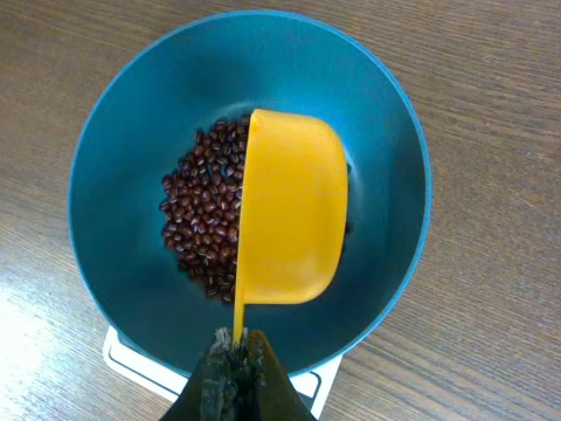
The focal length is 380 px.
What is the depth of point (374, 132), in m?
0.183
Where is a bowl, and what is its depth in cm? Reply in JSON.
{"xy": [246, 60], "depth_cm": 20.4}
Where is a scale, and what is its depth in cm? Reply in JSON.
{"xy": [126, 361], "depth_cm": 26.5}
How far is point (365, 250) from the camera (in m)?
0.198
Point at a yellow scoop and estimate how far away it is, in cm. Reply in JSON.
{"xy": [292, 212], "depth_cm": 9.8}
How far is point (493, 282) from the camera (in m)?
0.229
